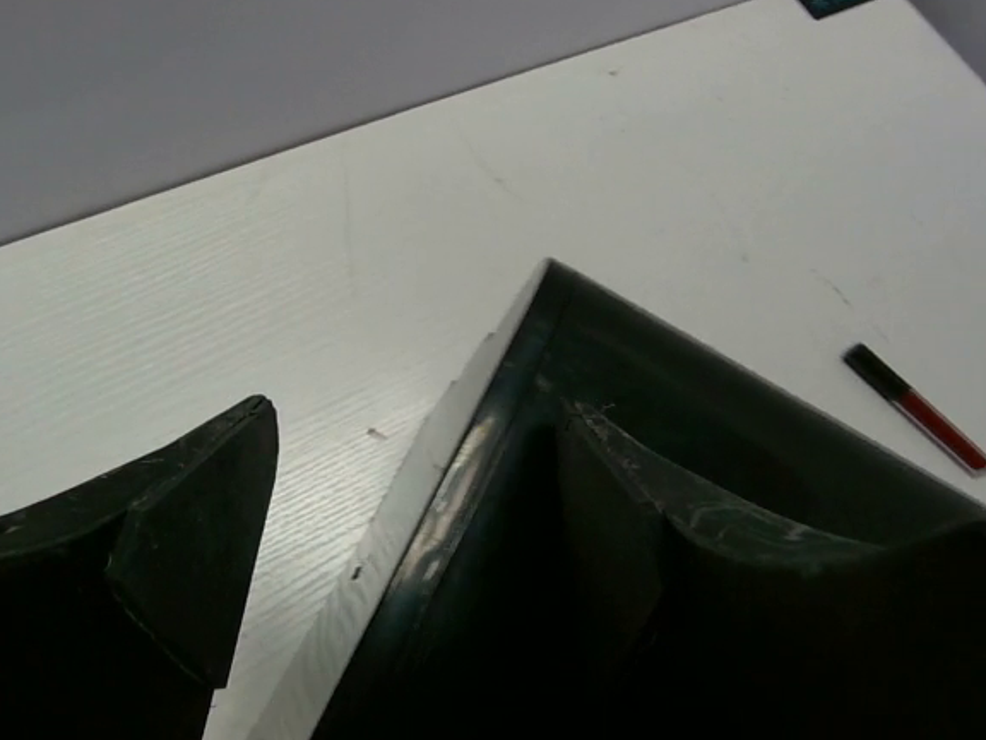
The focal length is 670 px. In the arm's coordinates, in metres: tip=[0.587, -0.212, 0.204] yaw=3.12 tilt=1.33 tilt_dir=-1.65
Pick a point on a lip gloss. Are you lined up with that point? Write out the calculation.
Lip gloss: pixel (897, 391)
Spot straight below the gripper: (342, 538)
Offset right in the image ≈ 0.328 m
Offset up in the image ≈ 0.094 m
Image right, in the arm's axes = (cos(yaw), sin(yaw)) = (cos(3.12), sin(3.12)) = (-1.000, 0.022)
Image up, in the arm's axes = (-sin(yaw), cos(yaw)) = (-0.022, -1.000)
Move = offset right * image right + offset up * image up = 0.328 * (-1.000, 0.022) + 0.094 * (-0.022, -1.000) = (-0.330, -0.087) m
Target = tip + move = (0.587, -0.212) + (-0.330, -0.087) = (0.257, -0.299) m
Length of the move = sqrt((-0.330)^2 + (-0.087)^2) = 0.341 m
Lined up (within 0.02 m)? 0.341 >= 0.02, so no
